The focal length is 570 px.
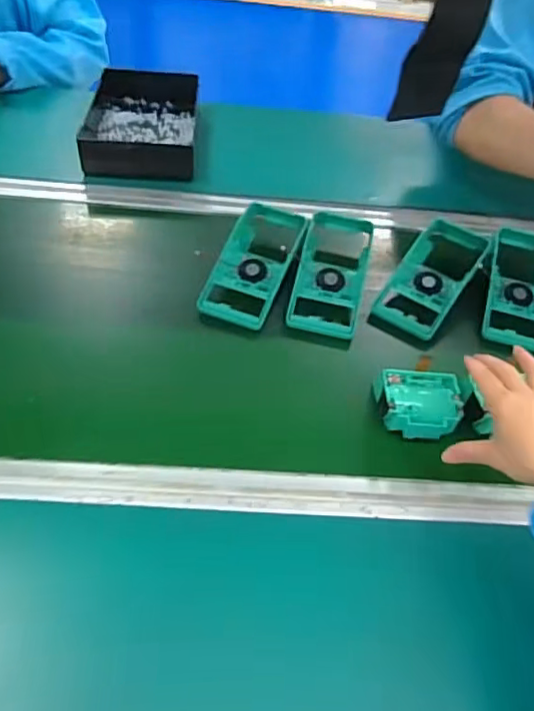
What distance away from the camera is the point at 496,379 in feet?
1.545

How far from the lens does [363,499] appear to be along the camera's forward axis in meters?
0.506

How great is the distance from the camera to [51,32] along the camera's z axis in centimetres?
102.4

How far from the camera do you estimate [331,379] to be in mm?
873

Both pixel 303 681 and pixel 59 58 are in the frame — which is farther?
pixel 59 58

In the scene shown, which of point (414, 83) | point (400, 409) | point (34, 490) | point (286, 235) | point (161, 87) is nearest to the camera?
point (414, 83)

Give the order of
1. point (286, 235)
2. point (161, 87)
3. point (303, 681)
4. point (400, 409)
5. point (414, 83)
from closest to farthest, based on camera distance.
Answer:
point (414, 83) → point (400, 409) → point (286, 235) → point (303, 681) → point (161, 87)

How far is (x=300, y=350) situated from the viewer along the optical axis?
871 millimetres

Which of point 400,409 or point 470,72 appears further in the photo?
point 470,72

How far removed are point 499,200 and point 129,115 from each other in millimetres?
608

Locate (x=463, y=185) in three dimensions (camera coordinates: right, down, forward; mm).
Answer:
(310, -269, 893)

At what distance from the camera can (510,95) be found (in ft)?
2.478

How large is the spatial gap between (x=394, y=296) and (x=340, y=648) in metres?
0.531

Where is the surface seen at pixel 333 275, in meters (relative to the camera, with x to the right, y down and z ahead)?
(0.080, -0.097, 0.683)

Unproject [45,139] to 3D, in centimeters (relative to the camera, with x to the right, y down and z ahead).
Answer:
(-39.9, -39.0, 102.0)

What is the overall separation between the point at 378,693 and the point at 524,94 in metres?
0.874

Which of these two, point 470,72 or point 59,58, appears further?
point 59,58

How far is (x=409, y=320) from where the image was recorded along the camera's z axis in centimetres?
66.3

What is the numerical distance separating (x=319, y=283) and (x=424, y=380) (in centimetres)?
18.6

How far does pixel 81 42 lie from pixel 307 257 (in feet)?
2.341

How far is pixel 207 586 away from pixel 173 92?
31.63 inches

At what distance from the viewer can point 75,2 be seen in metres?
1.058

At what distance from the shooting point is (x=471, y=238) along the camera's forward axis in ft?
2.466
